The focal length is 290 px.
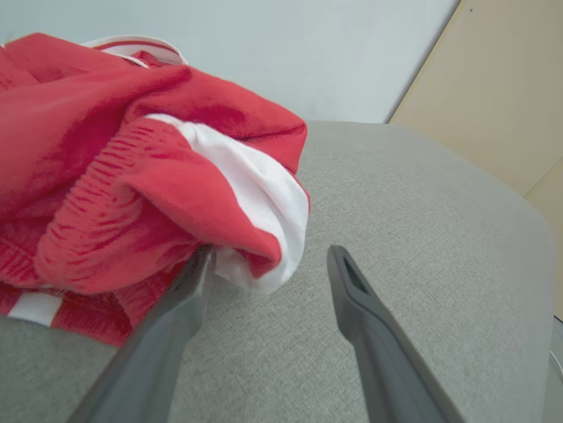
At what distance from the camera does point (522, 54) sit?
68.6 cm

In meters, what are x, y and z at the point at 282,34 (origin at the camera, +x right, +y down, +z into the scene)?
(0.001, -0.383, 0.646)

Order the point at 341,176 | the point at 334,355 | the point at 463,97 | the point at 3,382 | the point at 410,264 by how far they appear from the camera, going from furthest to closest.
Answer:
the point at 463,97 > the point at 341,176 > the point at 410,264 > the point at 334,355 > the point at 3,382

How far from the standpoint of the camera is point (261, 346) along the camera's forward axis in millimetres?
135

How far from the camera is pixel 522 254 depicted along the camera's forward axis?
31.8 cm

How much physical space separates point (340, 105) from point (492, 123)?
40.4 centimetres

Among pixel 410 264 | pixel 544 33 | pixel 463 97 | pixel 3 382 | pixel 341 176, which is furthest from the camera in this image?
pixel 463 97

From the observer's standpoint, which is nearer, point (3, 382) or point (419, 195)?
point (3, 382)

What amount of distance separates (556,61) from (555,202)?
0.317 metres

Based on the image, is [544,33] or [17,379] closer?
[17,379]

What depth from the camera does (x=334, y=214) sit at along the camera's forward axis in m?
0.247

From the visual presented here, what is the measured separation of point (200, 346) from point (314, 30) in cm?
73.9

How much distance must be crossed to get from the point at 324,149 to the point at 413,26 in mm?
741

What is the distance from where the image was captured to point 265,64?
2.198 ft

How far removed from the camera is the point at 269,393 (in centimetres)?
12.0

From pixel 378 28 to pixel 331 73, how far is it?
0.538ft

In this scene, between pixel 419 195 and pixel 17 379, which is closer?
pixel 17 379

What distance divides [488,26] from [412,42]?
0.201 metres

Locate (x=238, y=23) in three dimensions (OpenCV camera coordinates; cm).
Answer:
(-8.5, -36.5, 57.8)

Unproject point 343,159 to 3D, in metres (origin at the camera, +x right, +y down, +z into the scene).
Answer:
(0.074, -0.061, 0.349)

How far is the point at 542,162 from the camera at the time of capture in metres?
0.688

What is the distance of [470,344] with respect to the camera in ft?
0.605

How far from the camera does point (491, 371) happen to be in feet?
0.570
